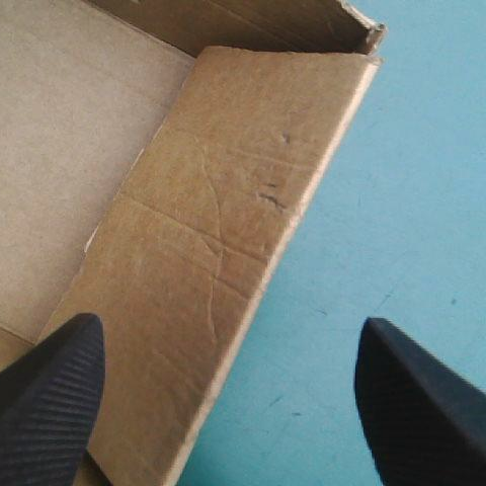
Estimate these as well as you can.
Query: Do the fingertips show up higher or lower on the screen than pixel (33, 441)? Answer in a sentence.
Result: The fingertips are higher in the camera image.
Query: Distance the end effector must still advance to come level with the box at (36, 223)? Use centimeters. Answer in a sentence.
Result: The approach-axis offset between the TCP and the box at (36, 223) is 14.4 centimeters.
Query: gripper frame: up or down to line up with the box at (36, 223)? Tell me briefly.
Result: Shift down.
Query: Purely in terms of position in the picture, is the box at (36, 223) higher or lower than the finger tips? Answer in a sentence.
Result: The box at (36, 223) is higher in the picture.
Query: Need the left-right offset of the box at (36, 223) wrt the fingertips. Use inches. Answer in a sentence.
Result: In the left-right direction, the box at (36, 223) is displaced from the claw by 4.0 inches left.
